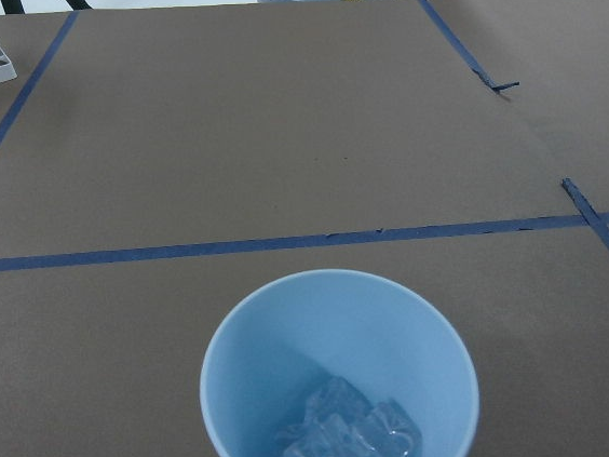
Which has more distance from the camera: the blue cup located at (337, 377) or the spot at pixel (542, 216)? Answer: the spot at pixel (542, 216)
